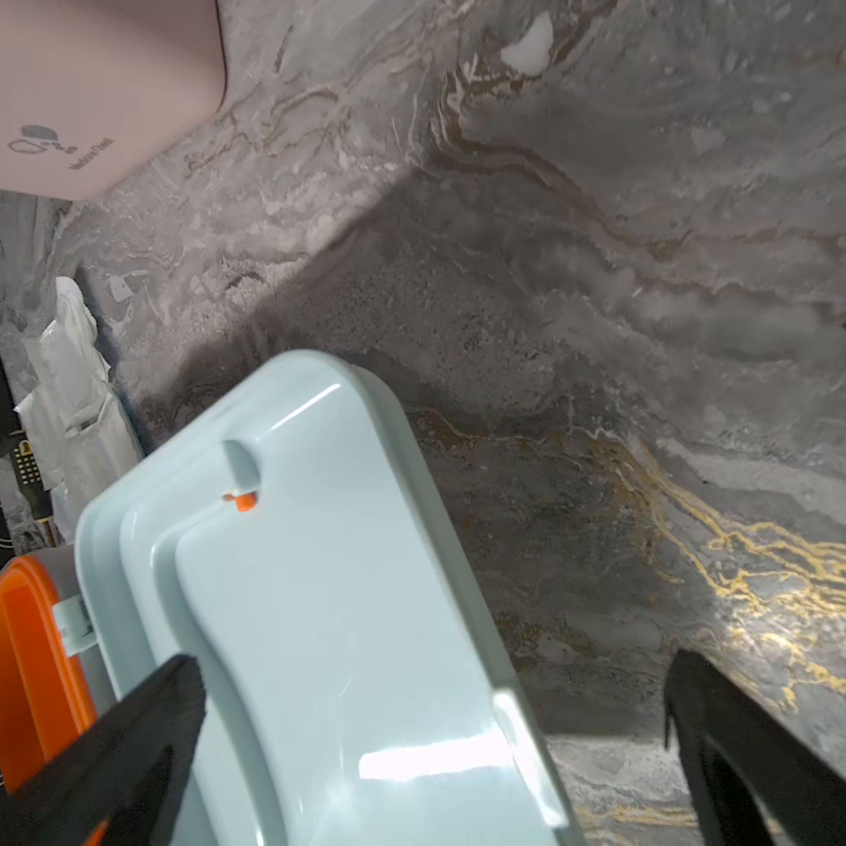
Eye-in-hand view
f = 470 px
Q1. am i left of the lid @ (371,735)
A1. No.

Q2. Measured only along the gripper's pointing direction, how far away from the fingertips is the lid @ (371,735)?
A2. 33 mm forward.

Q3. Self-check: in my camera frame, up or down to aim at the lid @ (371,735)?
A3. Needs to go down.

